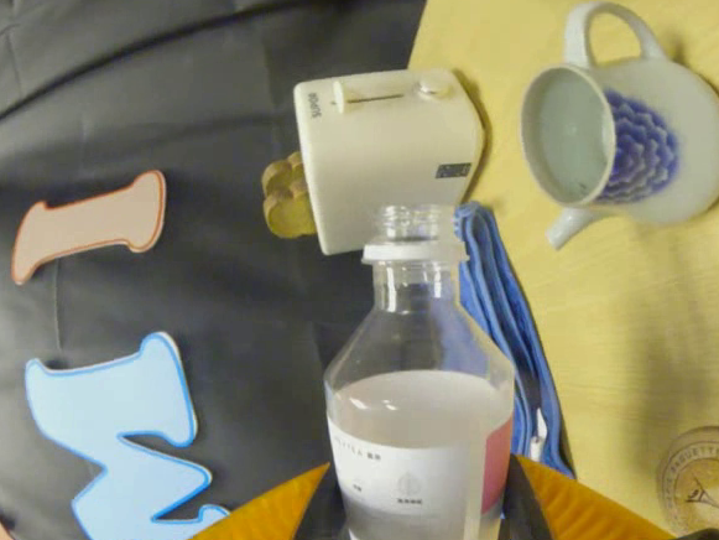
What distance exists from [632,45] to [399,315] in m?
0.203

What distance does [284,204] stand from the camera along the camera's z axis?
367 mm

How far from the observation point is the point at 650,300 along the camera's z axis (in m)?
0.180

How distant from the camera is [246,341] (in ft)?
1.570

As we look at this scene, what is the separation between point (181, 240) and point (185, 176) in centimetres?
9.7

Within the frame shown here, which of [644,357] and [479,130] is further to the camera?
[479,130]

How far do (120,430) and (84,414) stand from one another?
0.071 meters

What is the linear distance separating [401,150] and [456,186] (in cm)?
7.5

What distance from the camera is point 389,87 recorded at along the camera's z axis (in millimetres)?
318

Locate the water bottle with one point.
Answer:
(420, 427)

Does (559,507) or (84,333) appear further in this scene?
(84,333)

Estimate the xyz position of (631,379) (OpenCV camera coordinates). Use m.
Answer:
(0.169, 0.076, 0.195)

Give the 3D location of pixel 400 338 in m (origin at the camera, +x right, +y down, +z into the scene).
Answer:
(0.011, 0.022, 0.109)

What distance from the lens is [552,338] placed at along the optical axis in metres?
0.284

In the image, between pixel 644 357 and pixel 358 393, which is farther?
pixel 644 357

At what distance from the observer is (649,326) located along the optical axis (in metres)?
0.181

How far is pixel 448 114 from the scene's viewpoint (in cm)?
31.6

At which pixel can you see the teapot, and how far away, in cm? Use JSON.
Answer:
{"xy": [624, 143], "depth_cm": 10.2}

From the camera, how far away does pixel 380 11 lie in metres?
0.461
